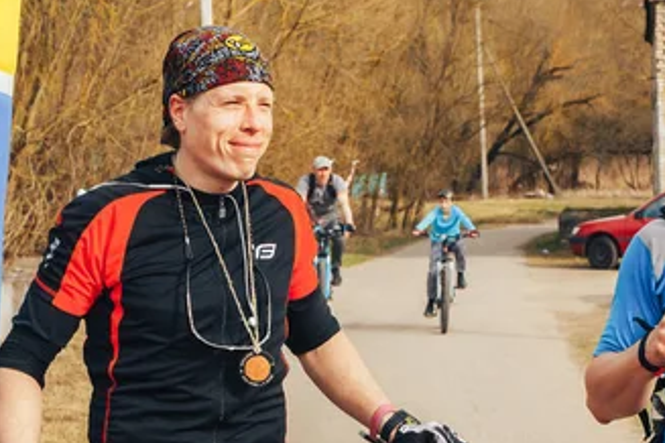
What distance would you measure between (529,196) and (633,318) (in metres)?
64.1

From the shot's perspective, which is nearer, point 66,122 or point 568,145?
point 66,122

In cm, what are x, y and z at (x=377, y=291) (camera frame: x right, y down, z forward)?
(62, 97, 2218)

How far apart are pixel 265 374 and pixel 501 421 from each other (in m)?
7.67

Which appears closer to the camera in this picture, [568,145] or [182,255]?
[182,255]

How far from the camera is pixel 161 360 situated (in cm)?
337

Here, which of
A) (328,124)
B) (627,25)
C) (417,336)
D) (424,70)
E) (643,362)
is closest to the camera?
(643,362)

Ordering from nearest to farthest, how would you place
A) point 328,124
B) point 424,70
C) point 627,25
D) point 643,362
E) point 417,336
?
point 643,362 → point 417,336 → point 328,124 → point 424,70 → point 627,25

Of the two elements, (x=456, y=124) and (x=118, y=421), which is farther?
(x=456, y=124)

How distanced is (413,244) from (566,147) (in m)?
31.9

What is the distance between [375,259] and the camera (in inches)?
1215

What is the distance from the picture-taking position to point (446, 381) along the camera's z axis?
1273cm

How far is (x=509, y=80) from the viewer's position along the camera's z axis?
2524 inches

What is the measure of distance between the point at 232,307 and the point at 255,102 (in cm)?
45

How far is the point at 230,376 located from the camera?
3.41 m

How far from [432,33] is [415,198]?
16.6ft

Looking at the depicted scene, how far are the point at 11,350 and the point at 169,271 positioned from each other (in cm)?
37

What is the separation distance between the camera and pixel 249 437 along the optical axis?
11.2ft

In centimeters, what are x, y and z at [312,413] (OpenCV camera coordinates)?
(-14, 136, 1137)

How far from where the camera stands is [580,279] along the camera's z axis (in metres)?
25.1

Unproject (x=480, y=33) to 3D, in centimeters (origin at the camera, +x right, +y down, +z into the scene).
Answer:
(490, -621, 5325)

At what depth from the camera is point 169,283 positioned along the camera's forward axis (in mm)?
3405

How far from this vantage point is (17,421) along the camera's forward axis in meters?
3.30
